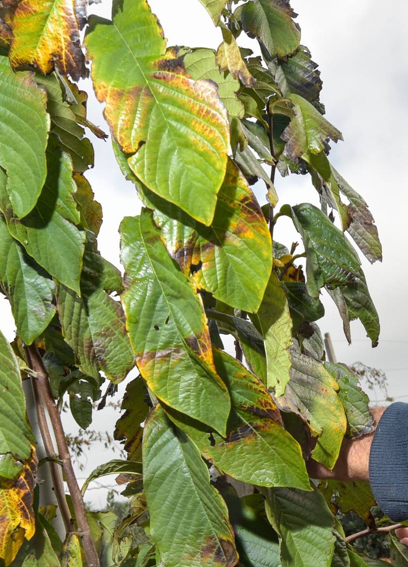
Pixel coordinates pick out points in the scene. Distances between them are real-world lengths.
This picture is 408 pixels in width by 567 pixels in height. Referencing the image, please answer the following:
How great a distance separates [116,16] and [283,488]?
1.95 feet

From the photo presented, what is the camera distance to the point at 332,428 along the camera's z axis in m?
1.15

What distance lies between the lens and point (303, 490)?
3.71 feet

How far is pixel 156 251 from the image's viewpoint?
3.39 feet

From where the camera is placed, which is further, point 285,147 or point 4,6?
point 285,147

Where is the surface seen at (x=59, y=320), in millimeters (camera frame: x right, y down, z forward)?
(-194, 49, 1220)

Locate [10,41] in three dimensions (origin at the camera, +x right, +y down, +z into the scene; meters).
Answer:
(-0.21, -0.27, 1.04)

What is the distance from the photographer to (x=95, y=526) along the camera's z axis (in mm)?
1387

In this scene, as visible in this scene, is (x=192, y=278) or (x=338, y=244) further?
(x=338, y=244)

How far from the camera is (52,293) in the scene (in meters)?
1.08

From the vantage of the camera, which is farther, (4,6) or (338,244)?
(338,244)

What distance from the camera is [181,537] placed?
3.30 feet

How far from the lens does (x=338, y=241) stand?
1.26m

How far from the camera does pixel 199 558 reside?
100 cm

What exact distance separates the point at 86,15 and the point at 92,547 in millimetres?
689

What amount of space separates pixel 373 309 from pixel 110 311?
409 millimetres

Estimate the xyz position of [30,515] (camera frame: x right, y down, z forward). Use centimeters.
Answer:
(-20, 26, 101)

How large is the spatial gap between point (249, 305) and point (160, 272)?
0.35 feet

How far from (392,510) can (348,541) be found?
21cm

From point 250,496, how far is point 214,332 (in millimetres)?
229

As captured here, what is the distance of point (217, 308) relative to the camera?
1.25m
